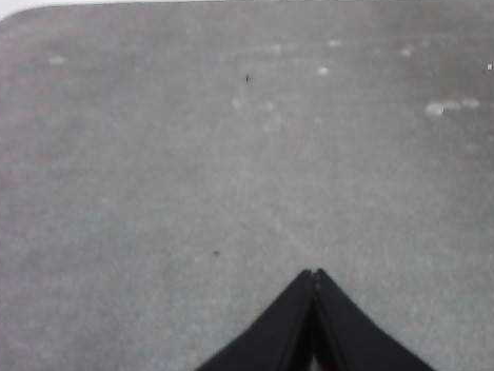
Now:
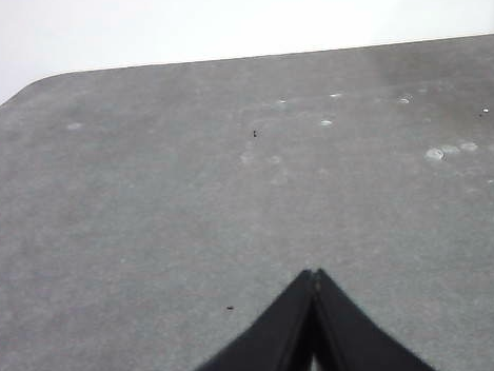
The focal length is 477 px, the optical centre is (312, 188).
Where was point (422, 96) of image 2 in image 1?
[425, 49]
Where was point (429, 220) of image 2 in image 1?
[425, 175]
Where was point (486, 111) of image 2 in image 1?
[489, 67]
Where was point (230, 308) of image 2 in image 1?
[216, 253]
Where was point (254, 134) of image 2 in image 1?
[247, 79]
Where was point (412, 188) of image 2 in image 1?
[409, 142]
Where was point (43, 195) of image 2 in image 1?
[22, 129]
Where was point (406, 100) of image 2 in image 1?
[407, 52]
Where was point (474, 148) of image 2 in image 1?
[476, 104]
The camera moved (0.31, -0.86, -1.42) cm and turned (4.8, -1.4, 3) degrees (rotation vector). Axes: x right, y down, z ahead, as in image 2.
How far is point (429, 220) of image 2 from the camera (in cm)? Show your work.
In image 1: (425, 175)
Lens distortion: small
Corrected for the turn = (425, 175) rotated by (-4.8, 1.4, -3) degrees = (438, 209)
Parallax in y = 209 − 220 = -11 px
Pixels from centre = 209 − 188 = 21 px
Depth = (focal length × move down − pixels from centre × move ahead) / parallax = (477 × (-0.86) − 21 × (-1.42)) / (-11) = (-410.22 − (-29.82)) / (-11) = -380.4 / (-11) = 34.6 cm
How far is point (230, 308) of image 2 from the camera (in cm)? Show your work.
In image 1: (216, 253)
Lens distortion: small
Corrected for the turn = (216, 253) rotated by (-4.8, 1.4, -3) degrees = (231, 299)
Parallax in y = 299 − 308 = -9 px, too small to triangulate
Depth by eye ≈ 29.4 cm
